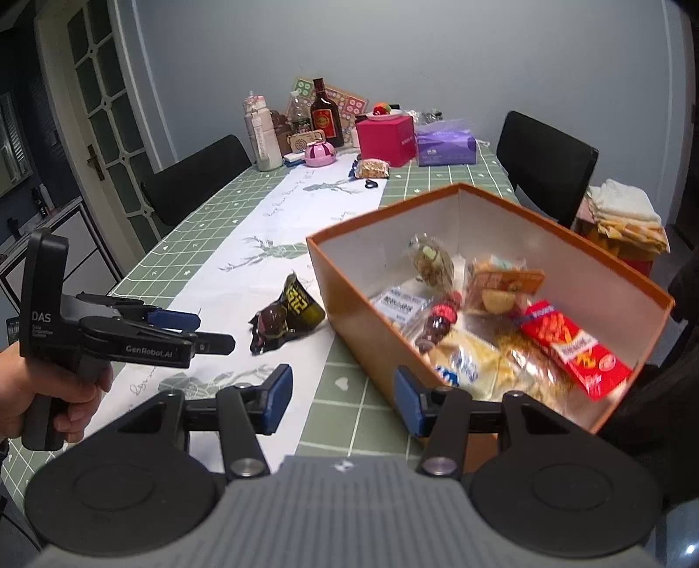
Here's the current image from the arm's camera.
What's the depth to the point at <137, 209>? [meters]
Around 1.684 meters

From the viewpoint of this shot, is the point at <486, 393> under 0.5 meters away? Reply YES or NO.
YES

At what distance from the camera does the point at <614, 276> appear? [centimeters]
Around 22.3 centimeters

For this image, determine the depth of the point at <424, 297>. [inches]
Around 14.2 inches

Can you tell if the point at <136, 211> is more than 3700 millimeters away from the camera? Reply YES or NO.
NO

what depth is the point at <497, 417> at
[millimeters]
Around 83 millimeters

